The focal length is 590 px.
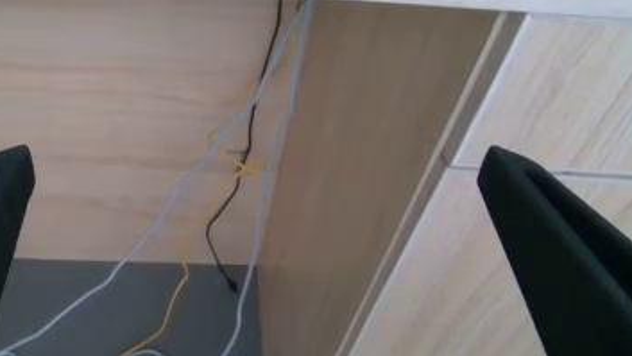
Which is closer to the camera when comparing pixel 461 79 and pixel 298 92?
pixel 461 79

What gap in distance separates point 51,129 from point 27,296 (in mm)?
408

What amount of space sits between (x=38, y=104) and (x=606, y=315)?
101.1 cm

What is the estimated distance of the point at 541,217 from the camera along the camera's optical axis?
0.118 metres

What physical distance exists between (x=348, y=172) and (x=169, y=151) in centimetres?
47.7

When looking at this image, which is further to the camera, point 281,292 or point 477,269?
point 281,292

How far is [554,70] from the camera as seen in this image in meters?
0.374

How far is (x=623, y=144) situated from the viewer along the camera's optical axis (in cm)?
42.1

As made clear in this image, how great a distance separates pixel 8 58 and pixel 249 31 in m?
0.389

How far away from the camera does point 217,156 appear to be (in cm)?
108.4

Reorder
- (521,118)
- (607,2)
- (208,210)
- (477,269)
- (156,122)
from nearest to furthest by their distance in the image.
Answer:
(607,2) → (521,118) → (477,269) → (156,122) → (208,210)

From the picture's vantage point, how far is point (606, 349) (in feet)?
0.321

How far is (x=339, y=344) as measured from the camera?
0.697m

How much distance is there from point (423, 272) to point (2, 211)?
0.482 meters

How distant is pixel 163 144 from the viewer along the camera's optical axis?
1.048 metres

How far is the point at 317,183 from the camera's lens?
822 millimetres

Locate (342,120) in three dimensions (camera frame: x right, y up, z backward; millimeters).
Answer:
(30, 68, -724)

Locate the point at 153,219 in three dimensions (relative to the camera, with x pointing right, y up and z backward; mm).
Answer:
(-336, -85, -1190)

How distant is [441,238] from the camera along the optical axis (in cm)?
52.3

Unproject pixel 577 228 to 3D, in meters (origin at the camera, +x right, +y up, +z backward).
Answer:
(0.046, -0.009, -0.115)

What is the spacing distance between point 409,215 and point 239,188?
0.660 m

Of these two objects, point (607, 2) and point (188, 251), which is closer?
point (607, 2)

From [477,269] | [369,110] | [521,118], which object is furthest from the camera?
[369,110]
